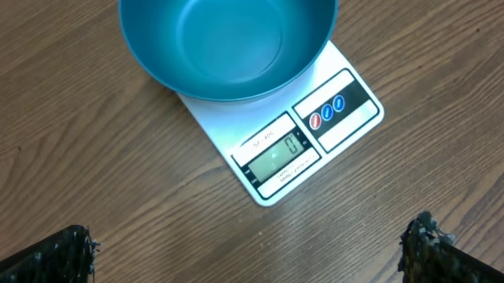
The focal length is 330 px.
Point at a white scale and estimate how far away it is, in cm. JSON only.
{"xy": [279, 134], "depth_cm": 30.7}
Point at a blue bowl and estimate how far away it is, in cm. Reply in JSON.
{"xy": [230, 8], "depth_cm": 31.3}
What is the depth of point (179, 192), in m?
0.32
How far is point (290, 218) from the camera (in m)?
0.31
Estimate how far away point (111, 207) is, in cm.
31.8
